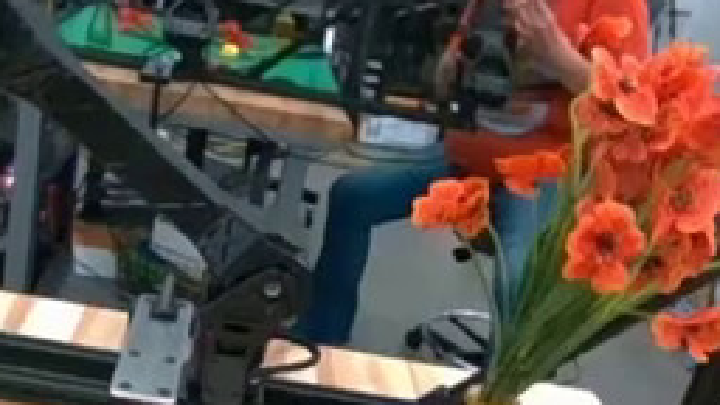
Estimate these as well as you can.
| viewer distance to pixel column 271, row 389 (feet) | 2.3 |
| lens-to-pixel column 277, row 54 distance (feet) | 7.5 |
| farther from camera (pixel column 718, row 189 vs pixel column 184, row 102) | pixel column 184, row 102 |
